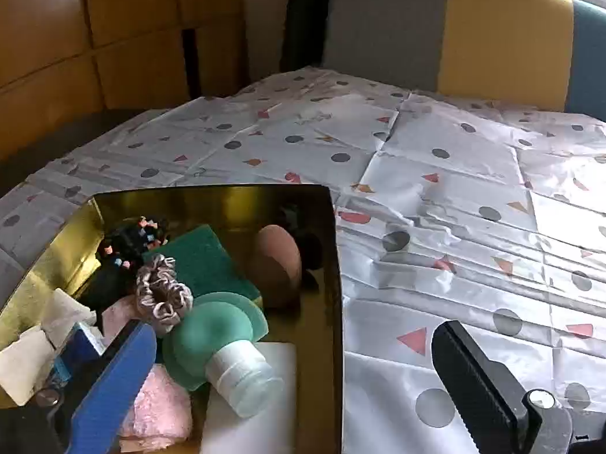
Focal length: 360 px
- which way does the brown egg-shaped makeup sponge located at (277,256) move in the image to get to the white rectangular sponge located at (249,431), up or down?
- Down
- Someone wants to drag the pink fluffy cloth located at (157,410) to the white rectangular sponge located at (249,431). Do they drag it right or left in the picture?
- Right
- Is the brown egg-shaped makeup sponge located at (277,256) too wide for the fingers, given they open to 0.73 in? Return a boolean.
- True
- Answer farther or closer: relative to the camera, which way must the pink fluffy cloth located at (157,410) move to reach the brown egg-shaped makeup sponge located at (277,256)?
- Farther
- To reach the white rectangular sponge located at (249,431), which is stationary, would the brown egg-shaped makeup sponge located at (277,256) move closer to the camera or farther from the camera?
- Closer
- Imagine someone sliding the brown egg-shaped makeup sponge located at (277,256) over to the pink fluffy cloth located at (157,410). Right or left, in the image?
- Left
